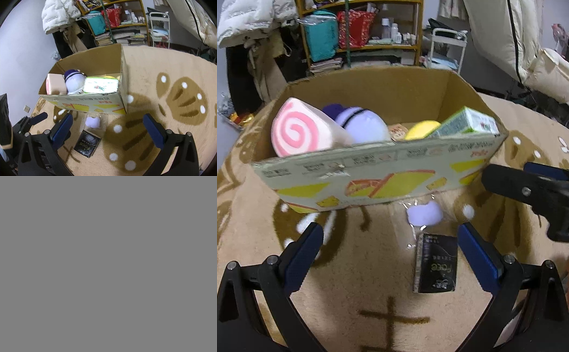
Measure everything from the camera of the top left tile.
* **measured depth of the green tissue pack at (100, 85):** 12.8 cm
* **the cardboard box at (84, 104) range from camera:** 17.0 cm
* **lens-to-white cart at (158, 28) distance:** 58.7 cm
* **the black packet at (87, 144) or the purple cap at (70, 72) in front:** the black packet
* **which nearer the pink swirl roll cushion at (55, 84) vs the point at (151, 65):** the pink swirl roll cushion at (55, 84)
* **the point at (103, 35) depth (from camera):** 87.2 cm
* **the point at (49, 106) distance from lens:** 30.8 cm
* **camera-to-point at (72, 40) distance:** 90.4 cm
